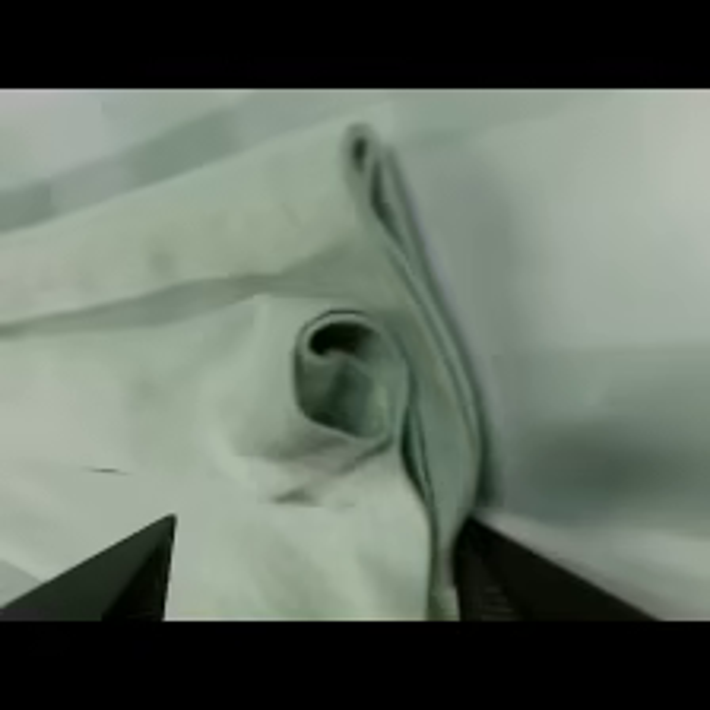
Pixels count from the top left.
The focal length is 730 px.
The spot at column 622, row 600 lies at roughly 14.0 centimetres from the camera.
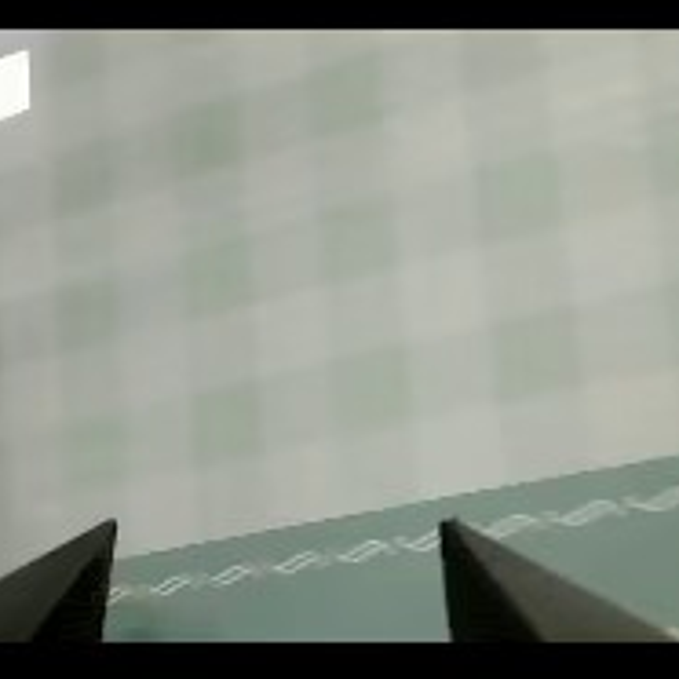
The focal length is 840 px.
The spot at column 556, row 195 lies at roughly 41.1 centimetres from the camera.
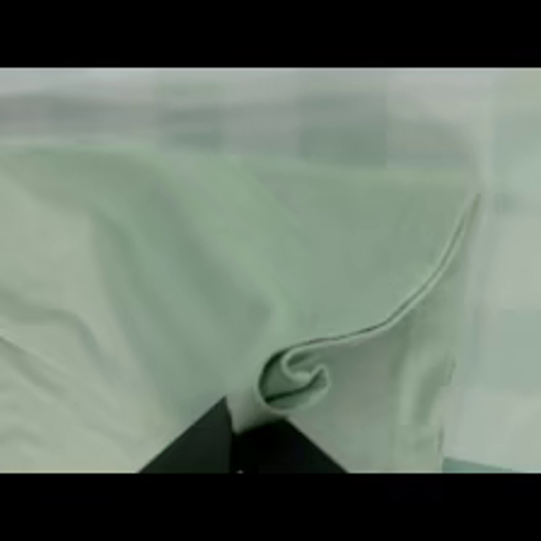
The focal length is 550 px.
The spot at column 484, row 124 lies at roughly 20.7 centimetres from the camera.
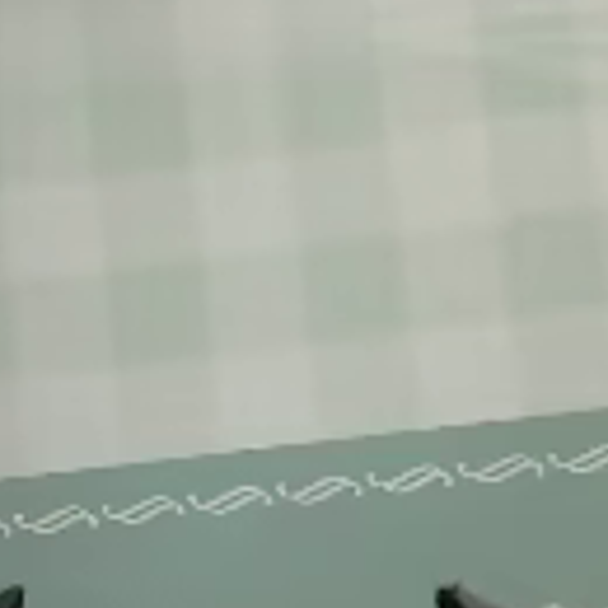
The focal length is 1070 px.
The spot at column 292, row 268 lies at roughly 42.8 centimetres from the camera.
